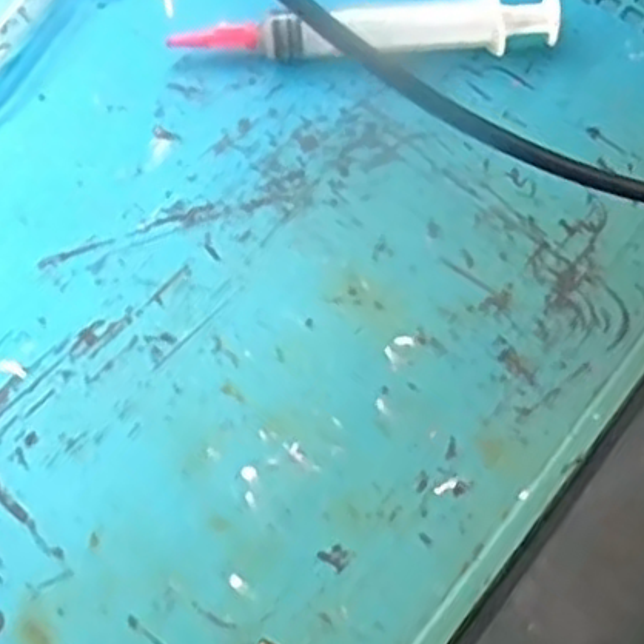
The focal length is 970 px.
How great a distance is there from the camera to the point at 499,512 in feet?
0.729

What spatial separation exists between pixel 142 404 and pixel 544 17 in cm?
14.7

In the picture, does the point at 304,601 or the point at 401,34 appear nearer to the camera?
the point at 304,601

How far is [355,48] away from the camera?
8.05 inches

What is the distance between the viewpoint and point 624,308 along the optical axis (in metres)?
0.240

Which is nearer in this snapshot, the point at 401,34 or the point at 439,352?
the point at 439,352

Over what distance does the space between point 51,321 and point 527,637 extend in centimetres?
12.9

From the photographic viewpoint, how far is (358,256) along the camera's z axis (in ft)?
0.800

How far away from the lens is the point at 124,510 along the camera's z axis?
221 mm

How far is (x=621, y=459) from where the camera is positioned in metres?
0.229

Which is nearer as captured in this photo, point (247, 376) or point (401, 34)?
point (247, 376)

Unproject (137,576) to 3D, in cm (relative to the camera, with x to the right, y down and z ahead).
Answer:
(-4.0, 5.4, 21.6)

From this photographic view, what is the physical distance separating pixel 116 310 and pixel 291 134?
0.066 metres

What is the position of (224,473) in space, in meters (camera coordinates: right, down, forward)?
(-0.022, 0.034, 0.224)

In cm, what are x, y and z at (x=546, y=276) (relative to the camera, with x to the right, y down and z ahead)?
(5.6, -1.2, 24.3)

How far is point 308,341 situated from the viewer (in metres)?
0.236

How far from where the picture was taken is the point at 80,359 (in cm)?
23.3

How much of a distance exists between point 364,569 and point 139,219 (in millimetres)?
101

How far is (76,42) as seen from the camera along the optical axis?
0.877 feet

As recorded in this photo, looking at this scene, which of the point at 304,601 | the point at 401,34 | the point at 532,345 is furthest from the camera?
the point at 401,34

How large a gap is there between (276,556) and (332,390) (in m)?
0.039

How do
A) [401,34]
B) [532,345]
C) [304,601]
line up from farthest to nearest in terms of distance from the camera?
[401,34] → [532,345] → [304,601]
